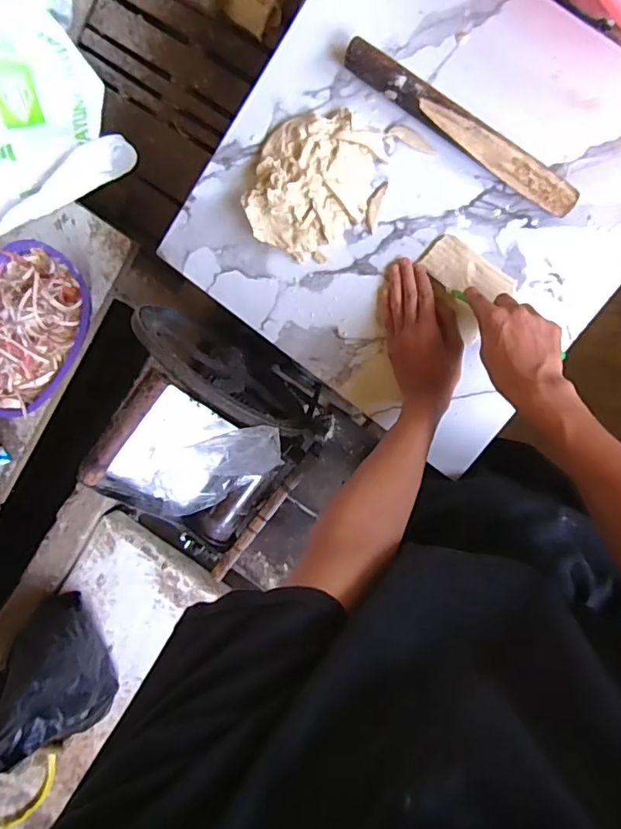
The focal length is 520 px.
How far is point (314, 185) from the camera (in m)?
0.59
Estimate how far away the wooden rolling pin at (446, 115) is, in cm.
58.8
